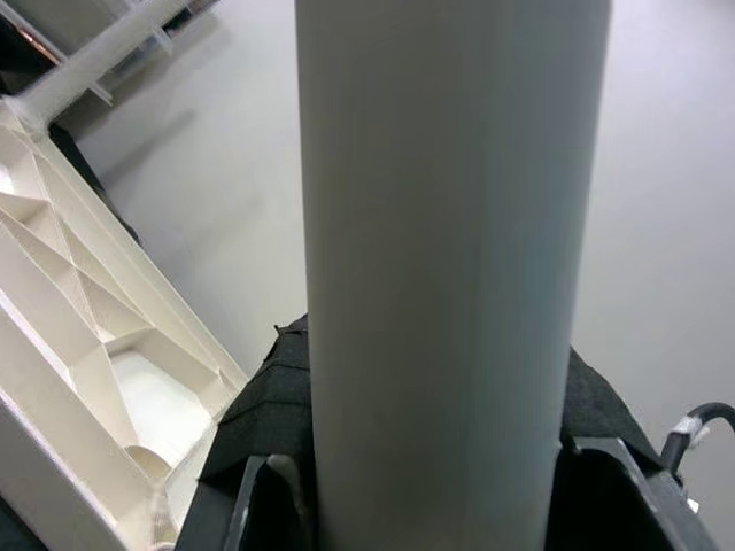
So how far away from us is the point at (117, 340) in this picture?
(a) 40.8 centimetres
(b) 25.4 centimetres
(c) 65.5 centimetres
(d) 15.8 centimetres
(a) 40.8 centimetres
Okay, the point at (240, 413) versus the point at (200, 386): which one's closer to the camera?
(a) the point at (240, 413)
(b) the point at (200, 386)
(a) the point at (240, 413)
Is the separation between the point at (659, 124) and the camera under 50 centimetres?
(a) No
(b) Yes
(a) No
If I drew a straight line from the point at (659, 124) to the point at (64, 63), how long would it be?
(a) 35.7 centimetres
(b) 79.2 centimetres
(c) 53.2 centimetres
(b) 79.2 centimetres
How much distance separates the camera from the point at (337, 203)?
(a) 6.0 centimetres
(b) 3.8 centimetres
(a) 6.0 centimetres
Estimate how far from the lens the point at (64, 63) is.
(a) 26.2 centimetres
(b) 54.9 centimetres
(b) 54.9 centimetres
